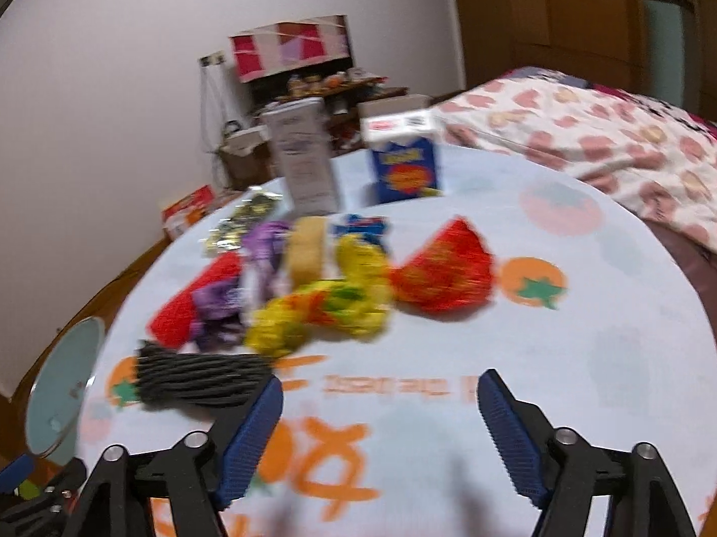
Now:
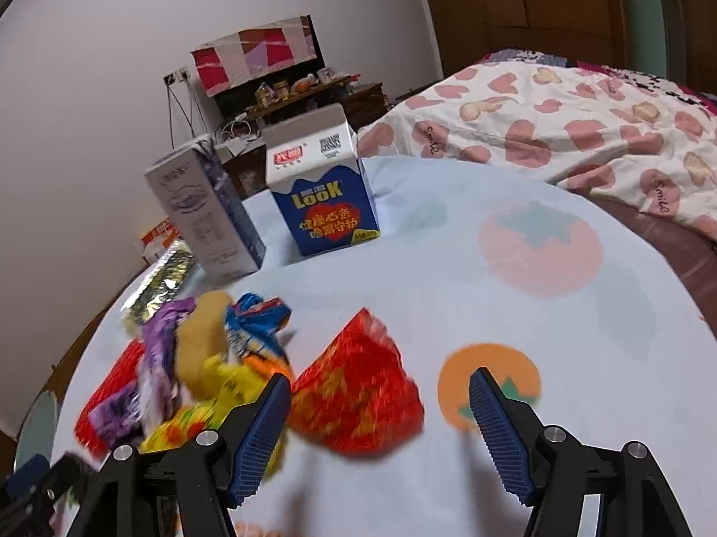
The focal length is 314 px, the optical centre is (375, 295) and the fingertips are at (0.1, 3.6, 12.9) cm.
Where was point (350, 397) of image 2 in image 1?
[454, 266]
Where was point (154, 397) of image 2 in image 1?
[259, 288]
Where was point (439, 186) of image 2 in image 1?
[485, 167]
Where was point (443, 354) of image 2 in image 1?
[502, 259]
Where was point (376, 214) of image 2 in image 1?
[439, 179]
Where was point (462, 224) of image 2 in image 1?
[505, 192]
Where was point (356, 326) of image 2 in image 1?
[460, 220]
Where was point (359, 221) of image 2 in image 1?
[428, 181]
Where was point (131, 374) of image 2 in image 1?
[227, 274]
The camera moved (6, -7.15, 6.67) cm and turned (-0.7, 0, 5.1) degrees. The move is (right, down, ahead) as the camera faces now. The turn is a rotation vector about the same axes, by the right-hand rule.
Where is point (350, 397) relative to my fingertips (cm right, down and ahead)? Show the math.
Match in image 1: (454, 266)
Lens distortion: small
With the camera's turn undone = (454, 266) rotated by (0.7, 0, -5.1) degrees = (451, 255)
Shift in y = 255 - 397 = -142 px
Pixels from centre = 255 - 295 = -40 px
Depth = (focal length * move down - pixels from centre * move ahead) / shift = (314 * (-7.15) - (-40) * 6.67) / (-142) = (-2245.1 - (-266.8)) / (-142) = -1978.3 / (-142) = 13.9 cm
Right of the camera ≈ -1.2 cm
Down from the camera ≈ 4.7 cm
Offset = (right, down, depth) - fingertips = (-1.2, 4.7, 13.9) - (0.1, 3.6, 12.9) = (-1.3, 1.1, 1.0) cm
Would the fingertips close on that exact spot? maybe
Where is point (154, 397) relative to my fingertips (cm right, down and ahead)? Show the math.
Match in image 1: (259, 288)
Lens distortion: too large to triangulate
Estimated depth ≈ 17.2 cm
Right of the camera ≈ -15.6 cm
Down from the camera ≈ 7.2 cm
Offset = (right, down, depth) - fingertips = (-15.6, 7.2, 17.2) - (0.1, 3.6, 12.9) = (-15.7, 3.6, 4.3) cm
Would the fingertips close on that exact spot? no
